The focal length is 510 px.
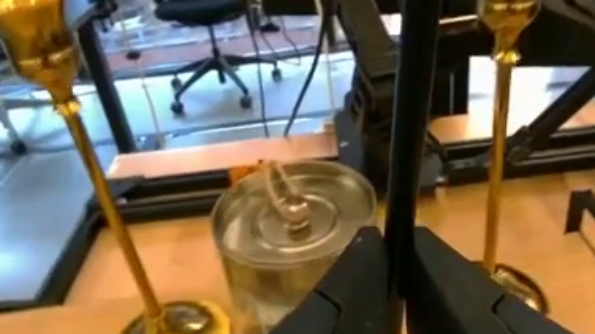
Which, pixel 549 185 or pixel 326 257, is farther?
pixel 549 185

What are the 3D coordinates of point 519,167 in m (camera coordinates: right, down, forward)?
(0.275, 0.000, 0.609)

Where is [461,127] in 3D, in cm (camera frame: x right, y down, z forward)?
(23.7, -5.7, 71.9)

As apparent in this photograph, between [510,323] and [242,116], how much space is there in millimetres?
2788

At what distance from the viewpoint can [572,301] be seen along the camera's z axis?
27.4cm

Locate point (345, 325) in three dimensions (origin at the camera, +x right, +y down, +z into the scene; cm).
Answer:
(0.6, 2.0, 6.4)

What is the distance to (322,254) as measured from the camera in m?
0.21

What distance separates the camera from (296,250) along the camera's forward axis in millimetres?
212

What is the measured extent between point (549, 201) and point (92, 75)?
1.99m

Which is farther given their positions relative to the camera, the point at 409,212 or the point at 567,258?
the point at 567,258

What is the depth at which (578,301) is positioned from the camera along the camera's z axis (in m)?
0.27

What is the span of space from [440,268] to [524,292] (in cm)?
22.2

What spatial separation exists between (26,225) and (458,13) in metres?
2.39

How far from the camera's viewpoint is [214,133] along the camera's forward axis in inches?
106.54

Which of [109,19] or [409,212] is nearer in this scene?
[409,212]

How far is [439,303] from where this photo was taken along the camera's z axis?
72 millimetres

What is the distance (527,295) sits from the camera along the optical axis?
0.27 meters

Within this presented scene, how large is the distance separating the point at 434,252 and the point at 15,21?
0.17 metres

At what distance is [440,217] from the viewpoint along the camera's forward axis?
1.886 ft

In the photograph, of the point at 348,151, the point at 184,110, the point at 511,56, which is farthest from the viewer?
the point at 184,110

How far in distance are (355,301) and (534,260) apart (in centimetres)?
27.5

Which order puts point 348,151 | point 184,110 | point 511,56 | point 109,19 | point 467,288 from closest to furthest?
point 467,288, point 511,56, point 348,151, point 109,19, point 184,110

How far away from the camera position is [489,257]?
0.856 feet
